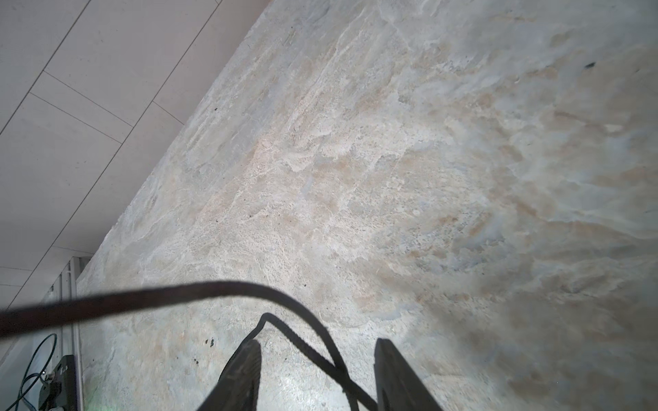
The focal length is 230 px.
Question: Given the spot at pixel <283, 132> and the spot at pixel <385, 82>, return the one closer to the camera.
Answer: The spot at pixel <385, 82>

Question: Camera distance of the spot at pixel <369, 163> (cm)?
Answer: Approx. 21.9 centimeters

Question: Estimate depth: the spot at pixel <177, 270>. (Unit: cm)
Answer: Approx. 30.8 centimeters

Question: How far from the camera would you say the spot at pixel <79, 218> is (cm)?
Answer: Approx. 46.1 centimeters

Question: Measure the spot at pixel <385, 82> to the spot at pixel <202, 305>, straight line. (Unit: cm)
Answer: Approx. 30.5 centimeters

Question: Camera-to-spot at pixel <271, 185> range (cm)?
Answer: Approx. 27.4 centimeters

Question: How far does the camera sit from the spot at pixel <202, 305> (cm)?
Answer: Approx. 26.5 centimeters

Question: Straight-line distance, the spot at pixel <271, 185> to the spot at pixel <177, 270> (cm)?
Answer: Approx. 16.9 centimeters

